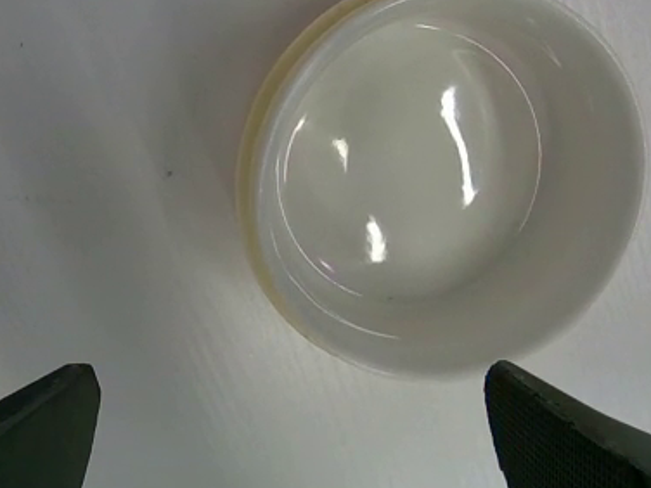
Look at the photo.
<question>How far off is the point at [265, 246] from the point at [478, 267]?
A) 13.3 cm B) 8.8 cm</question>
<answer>B)</answer>
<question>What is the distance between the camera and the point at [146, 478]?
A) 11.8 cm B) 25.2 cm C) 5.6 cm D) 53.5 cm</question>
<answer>B)</answer>
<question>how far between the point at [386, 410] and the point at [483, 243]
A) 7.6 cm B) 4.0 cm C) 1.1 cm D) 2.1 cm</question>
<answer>A)</answer>
